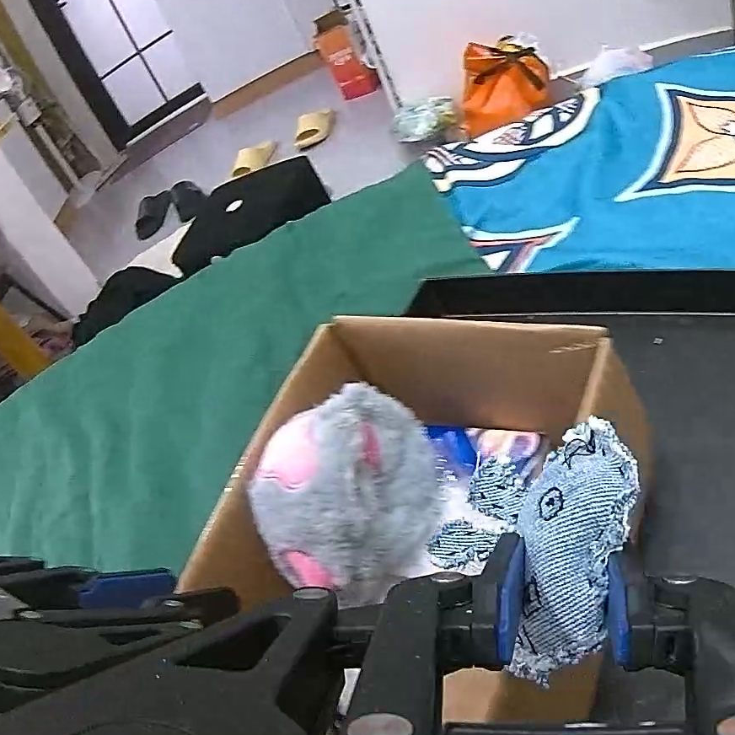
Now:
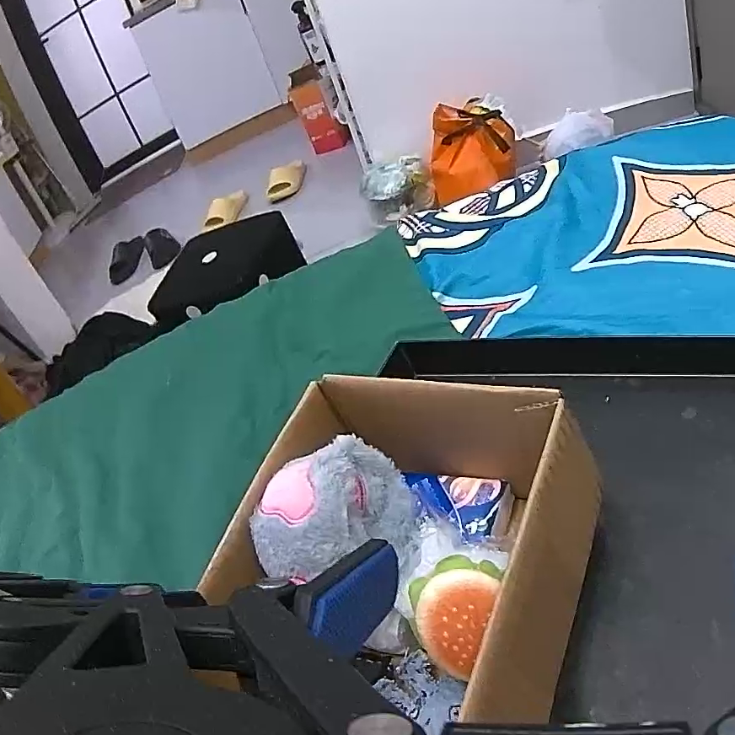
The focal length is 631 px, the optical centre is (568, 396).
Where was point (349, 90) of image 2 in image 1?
[376, 34]
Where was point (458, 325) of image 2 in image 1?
[492, 261]
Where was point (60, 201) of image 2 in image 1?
[85, 161]
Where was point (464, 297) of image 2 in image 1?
[498, 231]
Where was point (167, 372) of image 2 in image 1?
[180, 323]
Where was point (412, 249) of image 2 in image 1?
[441, 183]
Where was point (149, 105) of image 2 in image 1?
[172, 61]
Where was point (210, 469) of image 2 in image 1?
[222, 424]
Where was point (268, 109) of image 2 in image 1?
[295, 58]
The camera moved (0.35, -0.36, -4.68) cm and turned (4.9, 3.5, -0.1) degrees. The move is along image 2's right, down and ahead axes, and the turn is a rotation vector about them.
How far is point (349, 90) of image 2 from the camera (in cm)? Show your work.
In image 1: (376, 34)
Lens distortion: too large to triangulate
Depth by eye ≈ 140.0 cm
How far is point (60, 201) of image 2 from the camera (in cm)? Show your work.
In image 1: (85, 161)
Lens distortion: too large to triangulate
Depth by eye ≈ 234.4 cm
